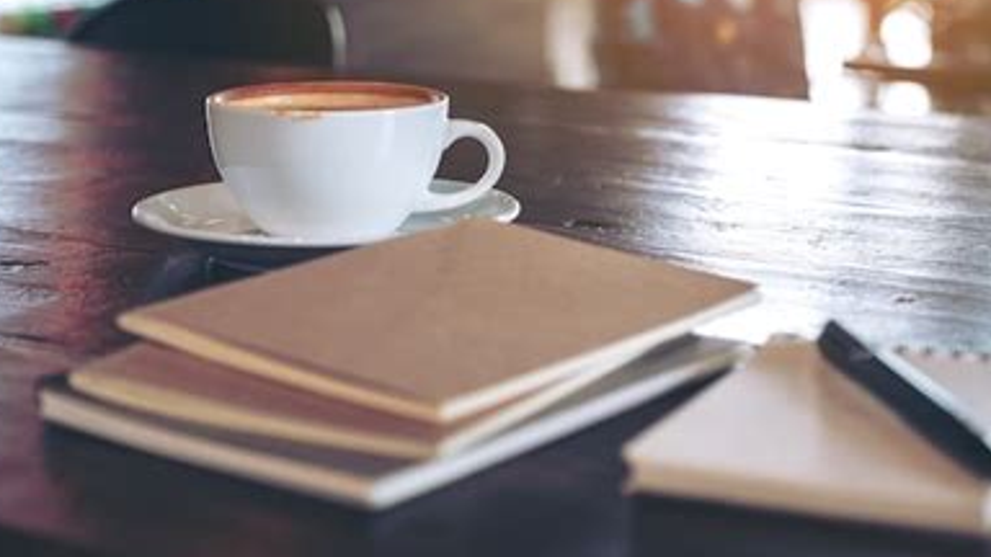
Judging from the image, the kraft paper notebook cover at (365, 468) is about 9.0 inches long.
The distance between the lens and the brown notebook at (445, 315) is 37.6 inches.
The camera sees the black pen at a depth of 35.0 inches.
